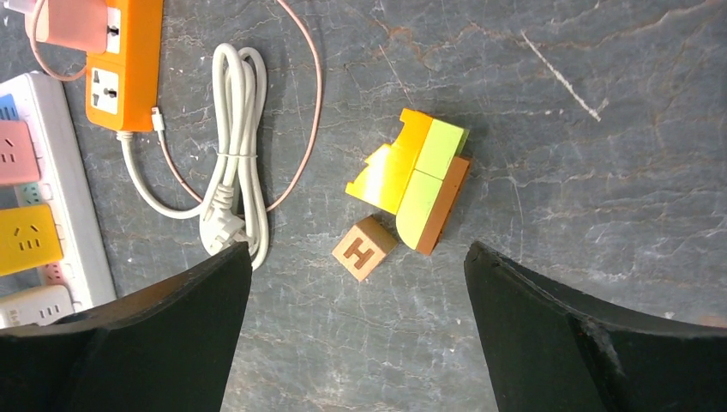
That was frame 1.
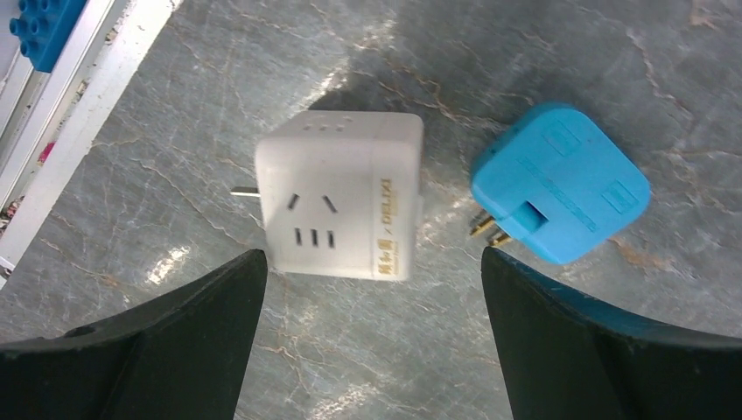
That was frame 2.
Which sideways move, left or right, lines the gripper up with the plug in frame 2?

Right

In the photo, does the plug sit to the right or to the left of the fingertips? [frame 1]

Left

